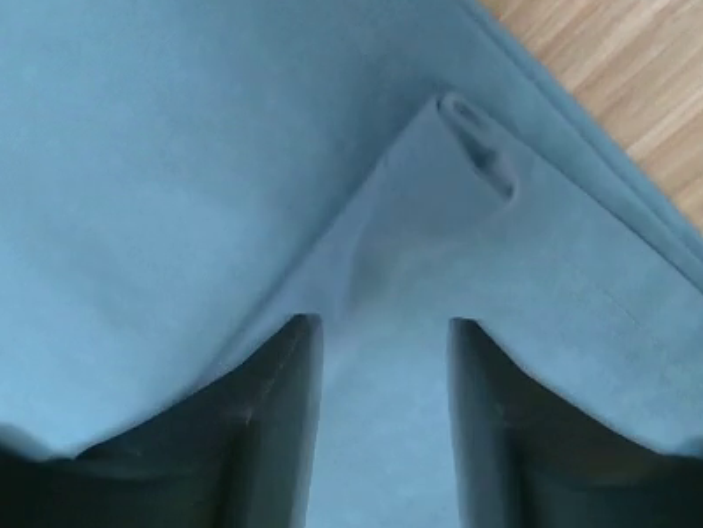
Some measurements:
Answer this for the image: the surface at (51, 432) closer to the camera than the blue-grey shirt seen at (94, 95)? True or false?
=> False
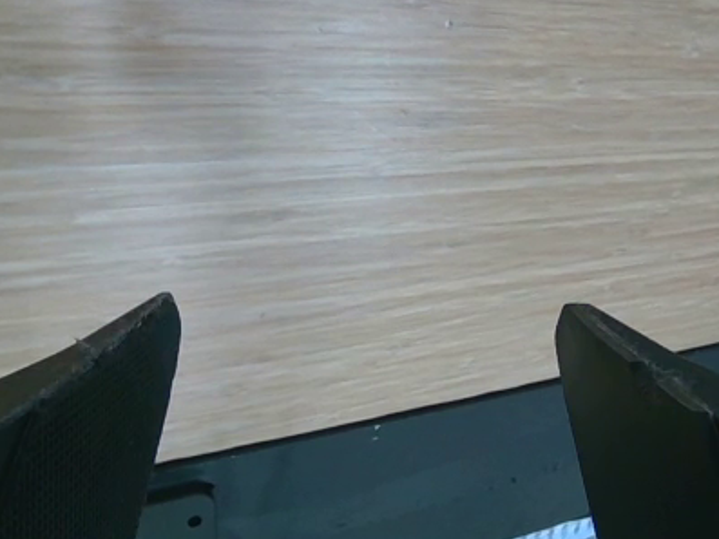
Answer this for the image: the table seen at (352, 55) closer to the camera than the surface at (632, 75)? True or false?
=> True
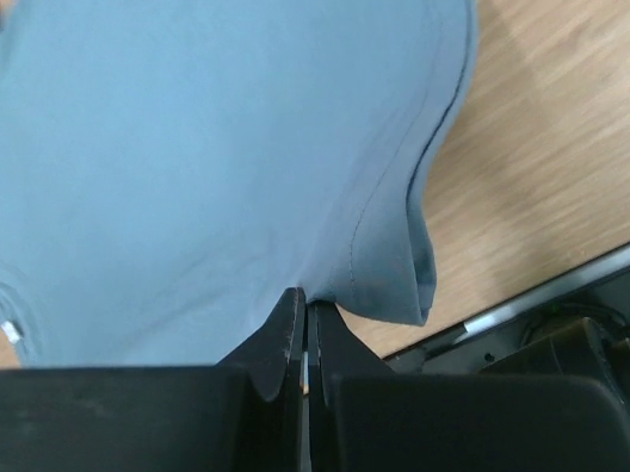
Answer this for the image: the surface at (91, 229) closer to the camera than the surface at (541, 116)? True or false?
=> False
